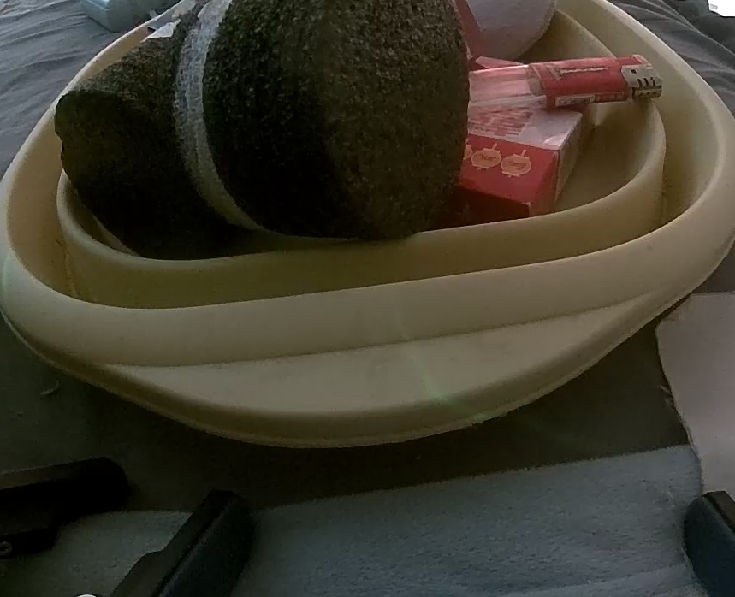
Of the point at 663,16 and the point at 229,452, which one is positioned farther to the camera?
the point at 663,16

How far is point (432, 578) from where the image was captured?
0.286ft

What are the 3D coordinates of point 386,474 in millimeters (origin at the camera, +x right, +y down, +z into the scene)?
(3, 36, 105)

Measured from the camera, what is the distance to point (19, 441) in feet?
0.383

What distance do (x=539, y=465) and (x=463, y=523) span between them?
0.070 feet

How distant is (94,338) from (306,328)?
39mm

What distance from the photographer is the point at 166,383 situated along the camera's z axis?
0.081 metres

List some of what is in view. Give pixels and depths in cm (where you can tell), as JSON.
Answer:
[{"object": "cream basin", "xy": [376, 362], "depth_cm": 8.0}, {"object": "grey ball", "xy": [509, 2]}, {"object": "red lighter", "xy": [590, 79]}]

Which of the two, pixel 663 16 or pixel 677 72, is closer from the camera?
pixel 677 72

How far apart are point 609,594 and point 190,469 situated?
3.54 inches

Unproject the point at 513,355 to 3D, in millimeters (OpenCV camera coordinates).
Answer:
(22, 9, 79)

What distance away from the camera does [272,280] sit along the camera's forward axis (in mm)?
99

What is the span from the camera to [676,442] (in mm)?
104

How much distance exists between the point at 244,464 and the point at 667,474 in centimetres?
9.2

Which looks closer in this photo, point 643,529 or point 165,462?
point 643,529

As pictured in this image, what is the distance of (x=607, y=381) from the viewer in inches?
4.59

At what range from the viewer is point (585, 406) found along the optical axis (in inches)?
4.44

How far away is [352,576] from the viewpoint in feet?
0.290
